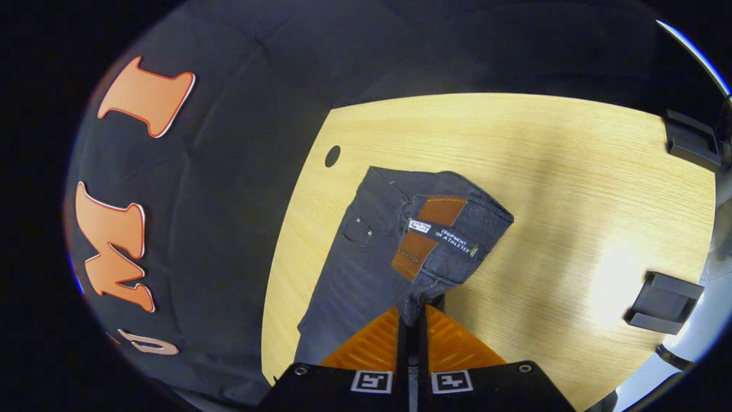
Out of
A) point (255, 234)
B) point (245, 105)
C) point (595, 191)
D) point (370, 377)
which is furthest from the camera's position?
point (255, 234)

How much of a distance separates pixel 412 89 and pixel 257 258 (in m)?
0.762

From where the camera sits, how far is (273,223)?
619mm

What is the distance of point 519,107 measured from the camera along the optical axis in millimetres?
230

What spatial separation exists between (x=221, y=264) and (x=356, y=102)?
2.214ft

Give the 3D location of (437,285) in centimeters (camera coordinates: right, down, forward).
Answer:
(4.1, 5.4, 12.8)

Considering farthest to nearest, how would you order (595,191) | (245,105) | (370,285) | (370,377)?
(245,105), (370,285), (595,191), (370,377)

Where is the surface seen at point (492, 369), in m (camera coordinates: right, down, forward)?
(0.042, 0.068, 0.055)

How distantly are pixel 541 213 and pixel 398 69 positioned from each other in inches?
25.56

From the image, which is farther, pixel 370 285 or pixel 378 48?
pixel 378 48

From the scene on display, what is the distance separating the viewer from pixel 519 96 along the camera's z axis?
0.232 meters

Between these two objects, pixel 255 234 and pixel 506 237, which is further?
pixel 255 234

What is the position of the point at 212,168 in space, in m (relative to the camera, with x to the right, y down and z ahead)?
(-0.364, -0.098, 0.451)

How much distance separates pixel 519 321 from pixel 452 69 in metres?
0.764

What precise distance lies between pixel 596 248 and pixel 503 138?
182 mm

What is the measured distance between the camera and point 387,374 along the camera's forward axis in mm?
64

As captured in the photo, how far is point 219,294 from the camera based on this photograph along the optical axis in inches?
20.06

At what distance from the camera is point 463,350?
0.077 meters

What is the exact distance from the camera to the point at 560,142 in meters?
0.181

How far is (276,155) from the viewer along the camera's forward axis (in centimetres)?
58.0

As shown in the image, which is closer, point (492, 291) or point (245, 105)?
point (492, 291)

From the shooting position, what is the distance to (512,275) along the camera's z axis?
0.187 metres

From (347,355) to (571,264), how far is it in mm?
206
